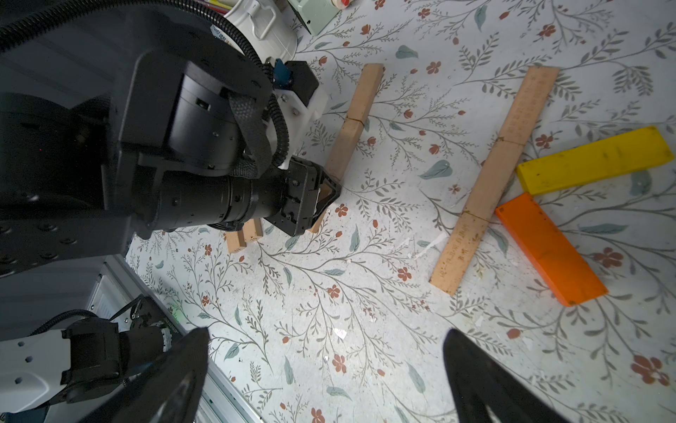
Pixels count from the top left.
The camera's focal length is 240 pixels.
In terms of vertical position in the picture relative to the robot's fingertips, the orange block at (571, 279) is further up.
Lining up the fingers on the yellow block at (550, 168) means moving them 0.198 m right and 0.023 m up.
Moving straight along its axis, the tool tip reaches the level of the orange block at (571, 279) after 0.086 m.
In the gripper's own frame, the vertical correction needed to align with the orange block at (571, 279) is 0.046 m down.
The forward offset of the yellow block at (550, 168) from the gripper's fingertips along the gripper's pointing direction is 0.143 m.
